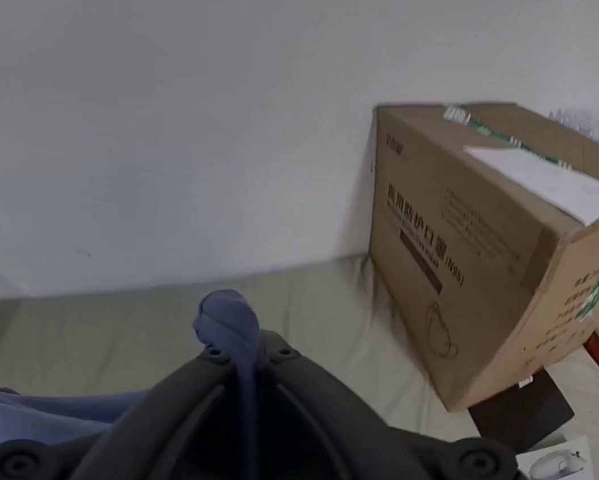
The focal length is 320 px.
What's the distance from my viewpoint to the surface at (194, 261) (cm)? Depth: 98.1 cm.
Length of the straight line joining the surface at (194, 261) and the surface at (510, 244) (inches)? Looks like 33.7 in.
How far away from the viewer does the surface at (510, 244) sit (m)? 0.445 m or so.
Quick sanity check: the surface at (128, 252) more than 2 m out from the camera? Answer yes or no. No.
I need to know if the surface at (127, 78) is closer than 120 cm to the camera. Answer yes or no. Yes.
